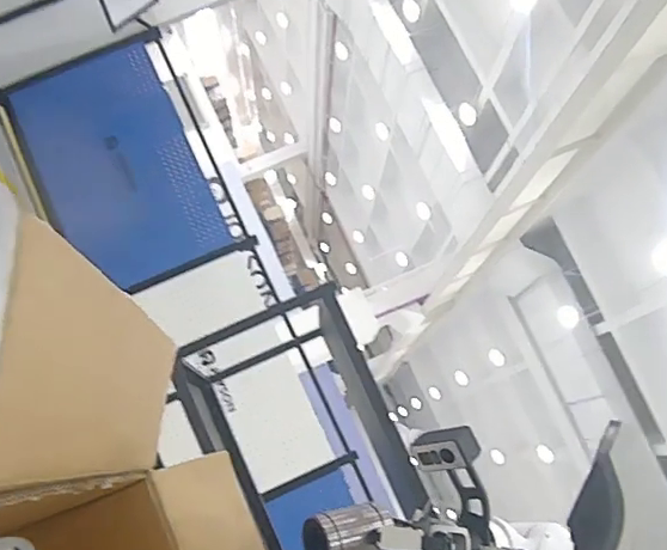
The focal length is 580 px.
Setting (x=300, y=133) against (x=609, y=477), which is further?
(x=300, y=133)

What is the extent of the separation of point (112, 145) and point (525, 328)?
484.2 centimetres

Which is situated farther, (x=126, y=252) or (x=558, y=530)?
(x=126, y=252)

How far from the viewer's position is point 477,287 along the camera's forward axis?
7.181 meters

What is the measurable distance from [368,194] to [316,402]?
12.910 ft

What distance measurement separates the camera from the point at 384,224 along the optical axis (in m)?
6.855

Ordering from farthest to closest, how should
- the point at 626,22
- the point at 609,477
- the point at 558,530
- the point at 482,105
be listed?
the point at 482,105
the point at 626,22
the point at 558,530
the point at 609,477

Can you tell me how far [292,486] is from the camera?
3027 mm

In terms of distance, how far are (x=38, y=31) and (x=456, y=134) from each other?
13.136ft

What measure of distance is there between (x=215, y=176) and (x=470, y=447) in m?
3.202

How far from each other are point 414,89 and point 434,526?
19.644 feet

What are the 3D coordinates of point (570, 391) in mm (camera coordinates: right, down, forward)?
(2627, 1261, 6203)

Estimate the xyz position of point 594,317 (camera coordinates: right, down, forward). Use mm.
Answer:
(2761, 437, 6082)

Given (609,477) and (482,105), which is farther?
(482,105)

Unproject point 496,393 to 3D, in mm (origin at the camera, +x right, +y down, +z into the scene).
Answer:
(2021, 1447, 6956)

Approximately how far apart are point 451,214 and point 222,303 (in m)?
3.808

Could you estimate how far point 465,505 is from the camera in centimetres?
57.0

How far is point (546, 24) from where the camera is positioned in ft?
16.445

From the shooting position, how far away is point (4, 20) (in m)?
3.152

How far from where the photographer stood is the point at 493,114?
585.5cm

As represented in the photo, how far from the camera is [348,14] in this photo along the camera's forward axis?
19.247ft

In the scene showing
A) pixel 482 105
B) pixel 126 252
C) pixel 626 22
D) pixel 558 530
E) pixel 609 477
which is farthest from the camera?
pixel 482 105

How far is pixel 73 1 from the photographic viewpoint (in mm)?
3301
